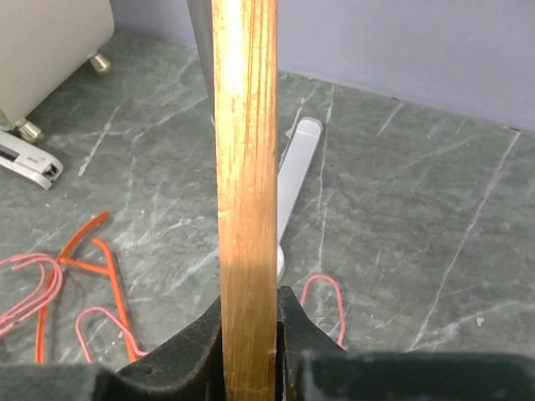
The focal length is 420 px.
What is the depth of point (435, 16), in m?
0.433
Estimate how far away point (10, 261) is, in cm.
45.3
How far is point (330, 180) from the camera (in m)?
0.500
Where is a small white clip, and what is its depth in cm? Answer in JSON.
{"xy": [27, 160], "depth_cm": 47.4}
